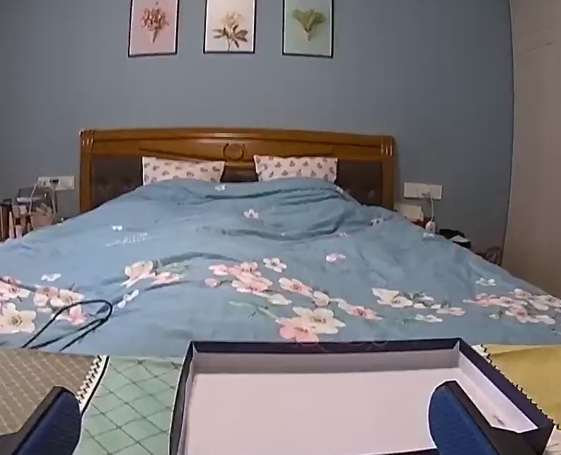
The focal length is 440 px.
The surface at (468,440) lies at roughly eight centimetres from the camera.
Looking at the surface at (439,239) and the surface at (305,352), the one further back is the surface at (439,239).
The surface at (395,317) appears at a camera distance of eighty-two centimetres.
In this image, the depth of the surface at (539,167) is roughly two hundred twenty-eight centimetres.
